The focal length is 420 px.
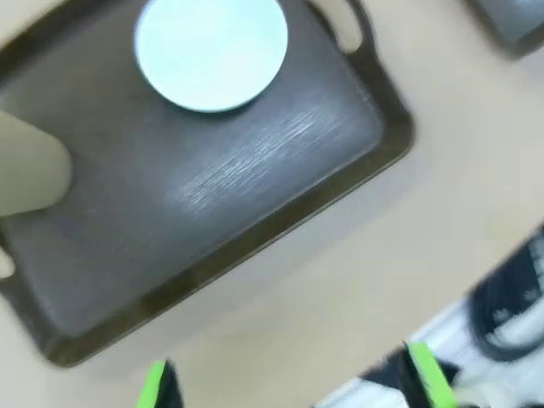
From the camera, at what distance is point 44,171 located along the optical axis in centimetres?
27.1

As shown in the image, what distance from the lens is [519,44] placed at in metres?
0.376

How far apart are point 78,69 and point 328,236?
274 mm

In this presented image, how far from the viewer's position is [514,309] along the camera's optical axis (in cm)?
53.2

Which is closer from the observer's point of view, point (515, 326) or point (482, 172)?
point (482, 172)

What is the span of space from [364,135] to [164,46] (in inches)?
7.37

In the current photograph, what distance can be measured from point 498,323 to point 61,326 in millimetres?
563

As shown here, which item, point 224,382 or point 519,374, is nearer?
point 224,382

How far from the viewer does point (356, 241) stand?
370mm

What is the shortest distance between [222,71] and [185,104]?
0.119 ft

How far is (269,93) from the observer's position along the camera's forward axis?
0.354 m

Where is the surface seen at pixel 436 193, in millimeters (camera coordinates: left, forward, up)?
(-157, 376, 10)

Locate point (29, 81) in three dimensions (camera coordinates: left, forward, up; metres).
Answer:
(0.228, 0.334, 0.116)

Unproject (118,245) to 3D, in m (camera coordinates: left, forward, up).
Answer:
(0.134, 0.347, -0.036)

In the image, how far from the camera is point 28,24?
1.094 ft

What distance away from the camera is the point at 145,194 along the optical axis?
13.69 inches

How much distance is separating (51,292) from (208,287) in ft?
0.487

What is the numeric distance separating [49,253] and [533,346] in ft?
2.219

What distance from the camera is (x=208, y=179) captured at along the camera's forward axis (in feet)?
1.155

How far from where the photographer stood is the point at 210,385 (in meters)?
0.361
